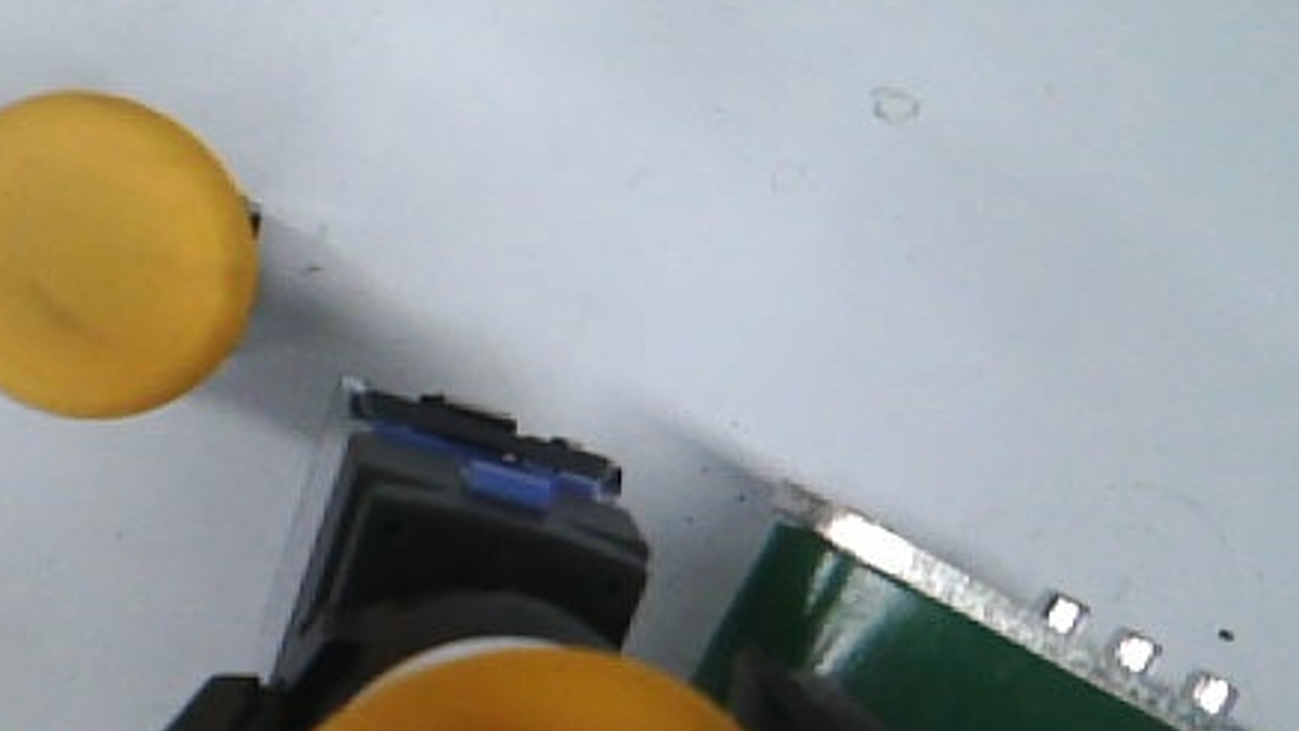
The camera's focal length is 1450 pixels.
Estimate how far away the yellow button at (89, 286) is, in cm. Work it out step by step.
Physical span ≈ 3.7 cm
Edges: (89, 93), (89, 414)
Apparent span = 414 - 93 = 321 px
Depth = focal length · physical span / apparent span = 1450 · 3.7 / 321 = 16.7 cm
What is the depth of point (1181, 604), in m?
0.285
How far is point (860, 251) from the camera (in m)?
0.263
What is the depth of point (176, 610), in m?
0.250
